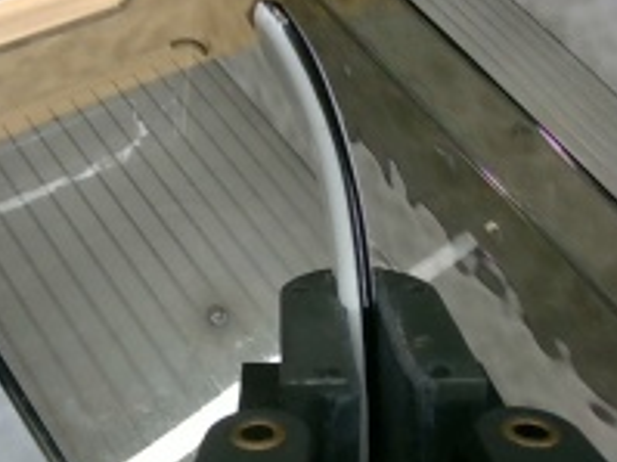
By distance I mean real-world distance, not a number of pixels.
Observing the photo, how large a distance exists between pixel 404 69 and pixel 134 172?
115 millimetres

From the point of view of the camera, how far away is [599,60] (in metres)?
0.37

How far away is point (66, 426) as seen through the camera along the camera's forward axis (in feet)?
0.71

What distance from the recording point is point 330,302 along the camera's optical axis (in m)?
0.08

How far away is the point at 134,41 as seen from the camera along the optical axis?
295 mm

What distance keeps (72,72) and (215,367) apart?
0.14 meters

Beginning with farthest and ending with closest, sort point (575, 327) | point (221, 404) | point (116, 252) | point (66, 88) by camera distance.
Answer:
point (66, 88)
point (116, 252)
point (221, 404)
point (575, 327)

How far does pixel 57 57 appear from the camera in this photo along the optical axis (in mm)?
274

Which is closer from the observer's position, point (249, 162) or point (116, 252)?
point (116, 252)

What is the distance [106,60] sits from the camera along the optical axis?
0.29 meters

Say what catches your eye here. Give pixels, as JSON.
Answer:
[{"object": "white ceramic spoon", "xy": [333, 168]}]

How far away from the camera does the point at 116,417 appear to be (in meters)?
0.22

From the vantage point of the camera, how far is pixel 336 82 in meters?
0.26

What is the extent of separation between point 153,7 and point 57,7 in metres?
0.04

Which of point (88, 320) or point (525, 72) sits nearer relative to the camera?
point (88, 320)

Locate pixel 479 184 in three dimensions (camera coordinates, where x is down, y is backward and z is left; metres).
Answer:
(-0.015, -0.220, -0.055)

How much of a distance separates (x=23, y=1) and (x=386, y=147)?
0.14m

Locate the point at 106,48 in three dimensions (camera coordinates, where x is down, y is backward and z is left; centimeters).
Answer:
(-7.7, -28.8, 8.5)
